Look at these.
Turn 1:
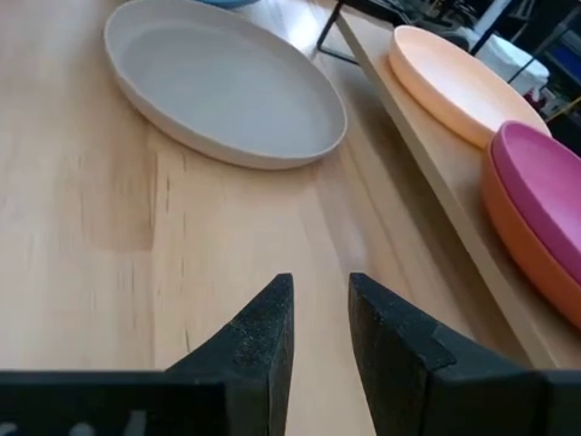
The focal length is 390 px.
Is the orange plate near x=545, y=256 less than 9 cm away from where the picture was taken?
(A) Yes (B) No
(B) No
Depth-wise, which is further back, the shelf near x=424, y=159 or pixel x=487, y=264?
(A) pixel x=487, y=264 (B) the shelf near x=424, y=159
(B) the shelf near x=424, y=159
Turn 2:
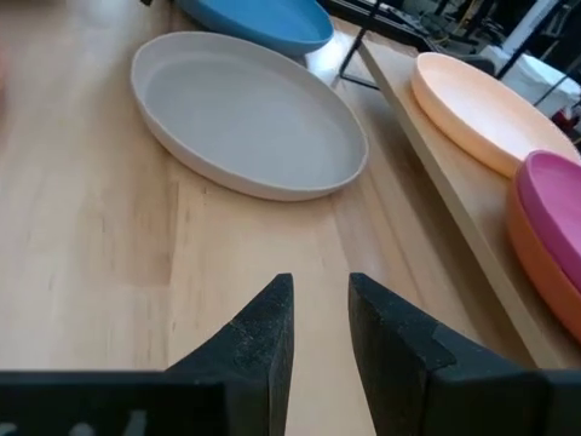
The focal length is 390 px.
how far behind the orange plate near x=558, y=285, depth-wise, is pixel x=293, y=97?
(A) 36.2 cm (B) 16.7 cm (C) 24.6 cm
(B) 16.7 cm
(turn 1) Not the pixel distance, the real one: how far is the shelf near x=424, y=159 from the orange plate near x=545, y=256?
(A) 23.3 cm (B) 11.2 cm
(B) 11.2 cm
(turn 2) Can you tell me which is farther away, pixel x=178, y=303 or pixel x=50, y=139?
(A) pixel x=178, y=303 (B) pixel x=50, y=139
(B) pixel x=50, y=139
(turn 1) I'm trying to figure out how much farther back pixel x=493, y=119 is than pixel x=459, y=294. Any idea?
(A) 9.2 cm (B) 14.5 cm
(A) 9.2 cm
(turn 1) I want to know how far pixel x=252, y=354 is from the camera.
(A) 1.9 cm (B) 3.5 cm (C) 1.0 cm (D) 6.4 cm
(D) 6.4 cm
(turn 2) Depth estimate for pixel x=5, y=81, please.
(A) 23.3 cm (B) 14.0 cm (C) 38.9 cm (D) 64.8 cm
(A) 23.3 cm
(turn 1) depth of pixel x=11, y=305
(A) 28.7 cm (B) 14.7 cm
(B) 14.7 cm
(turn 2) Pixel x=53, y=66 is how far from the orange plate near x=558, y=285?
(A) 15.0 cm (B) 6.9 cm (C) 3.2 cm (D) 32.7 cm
(D) 32.7 cm
